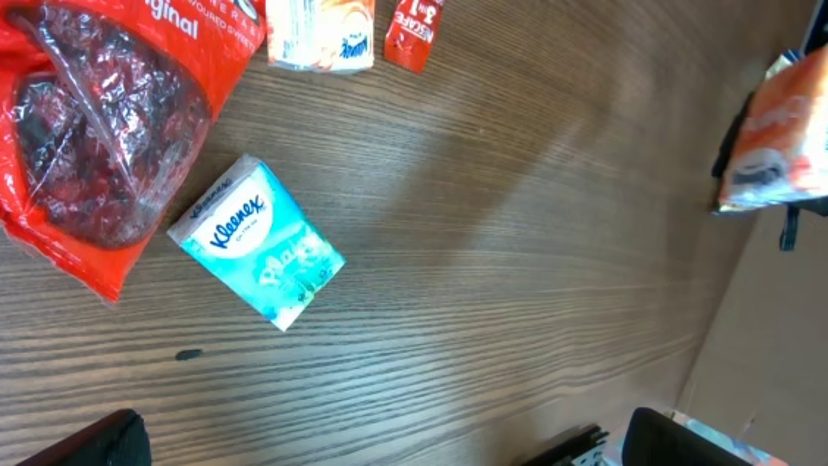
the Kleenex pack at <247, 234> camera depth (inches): 8.3
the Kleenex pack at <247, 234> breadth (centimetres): 4.8
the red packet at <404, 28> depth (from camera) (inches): 10.1
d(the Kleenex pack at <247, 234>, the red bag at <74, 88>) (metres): 0.088
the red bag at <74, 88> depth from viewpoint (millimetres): 137
